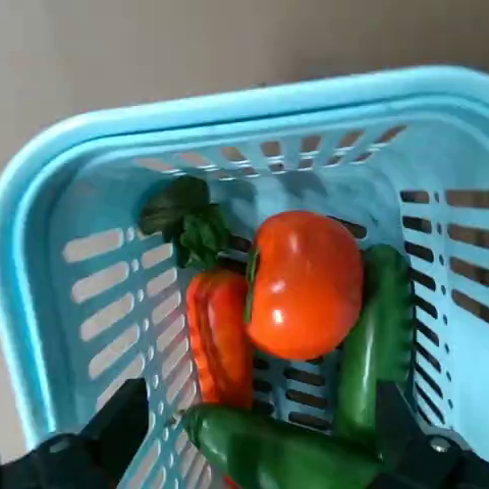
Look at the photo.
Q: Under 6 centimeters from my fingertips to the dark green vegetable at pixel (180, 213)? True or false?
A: False
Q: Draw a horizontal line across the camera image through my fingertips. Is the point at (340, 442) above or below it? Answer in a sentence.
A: In the camera image, the point at (340, 442) is below the fingertips.
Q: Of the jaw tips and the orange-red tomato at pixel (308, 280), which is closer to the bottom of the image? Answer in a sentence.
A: The jaw tips are closer to the bottom edge than the orange-red tomato at pixel (308, 280).
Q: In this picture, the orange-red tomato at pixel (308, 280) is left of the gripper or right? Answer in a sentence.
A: The orange-red tomato at pixel (308, 280) is positioned to the gripper's right.
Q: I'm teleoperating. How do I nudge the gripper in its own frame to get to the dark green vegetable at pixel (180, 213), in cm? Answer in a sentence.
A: The fingertips will meet the dark green vegetable at pixel (180, 213) after a gripper-frame move of 5.5 centimeters to the left, 6.4 centimeters up and 9.0 centimeters forward.
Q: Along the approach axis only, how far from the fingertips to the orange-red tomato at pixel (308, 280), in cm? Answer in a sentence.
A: Ignoring sideways offset, the orange-red tomato at pixel (308, 280) is ahead of the fingertips along the gripper's pointing direction by 5.7 centimeters.
